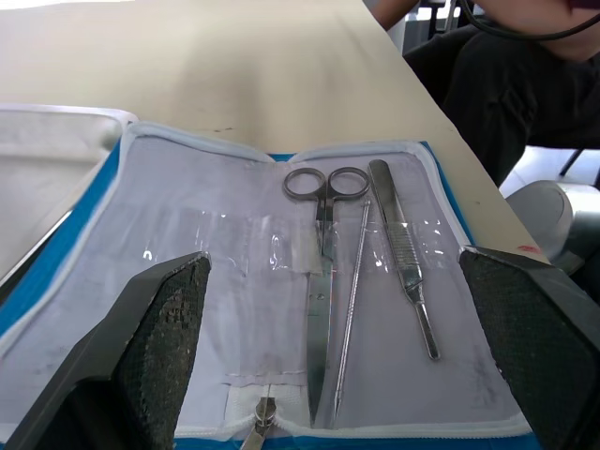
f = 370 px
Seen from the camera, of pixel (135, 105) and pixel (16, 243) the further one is pixel (135, 105).
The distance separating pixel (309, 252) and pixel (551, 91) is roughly 70.2cm.
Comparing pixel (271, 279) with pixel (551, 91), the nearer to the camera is pixel (271, 279).
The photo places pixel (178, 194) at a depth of 19.1cm.
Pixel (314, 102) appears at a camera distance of 28.6cm.
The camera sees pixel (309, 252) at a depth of 16.3cm.
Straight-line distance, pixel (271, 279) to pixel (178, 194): 7.4cm.
